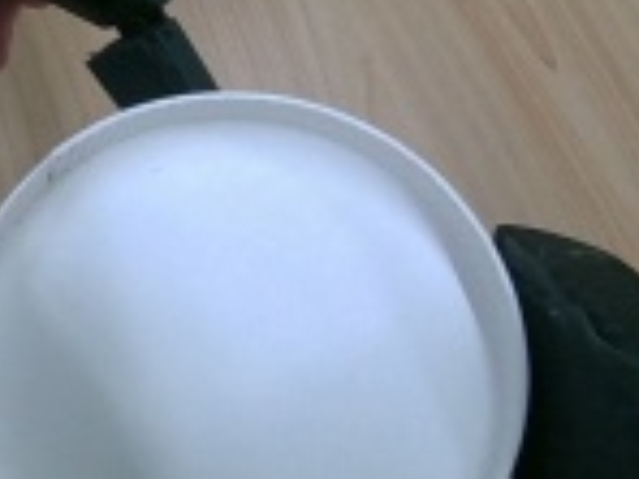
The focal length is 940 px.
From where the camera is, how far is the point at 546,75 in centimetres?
33.3

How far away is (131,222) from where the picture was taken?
8.7 cm

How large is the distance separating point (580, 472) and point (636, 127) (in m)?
0.263

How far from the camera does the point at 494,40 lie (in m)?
0.337

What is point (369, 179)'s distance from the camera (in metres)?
0.093

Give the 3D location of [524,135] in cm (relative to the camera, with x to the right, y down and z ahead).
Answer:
(6.5, -3.4, 32.4)

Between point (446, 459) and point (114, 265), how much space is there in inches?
1.34

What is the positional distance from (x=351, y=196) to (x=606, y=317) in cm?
2.5

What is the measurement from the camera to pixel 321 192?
3.61 inches

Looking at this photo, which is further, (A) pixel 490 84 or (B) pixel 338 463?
(A) pixel 490 84

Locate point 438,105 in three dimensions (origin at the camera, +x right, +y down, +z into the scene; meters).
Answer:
(0.038, -0.045, 0.324)

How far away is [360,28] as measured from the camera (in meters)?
0.333

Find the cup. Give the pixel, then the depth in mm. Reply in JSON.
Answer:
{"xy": [235, 394], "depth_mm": 83}

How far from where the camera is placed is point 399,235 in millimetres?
91

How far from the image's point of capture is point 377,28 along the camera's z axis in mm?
334

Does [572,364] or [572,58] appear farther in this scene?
[572,58]
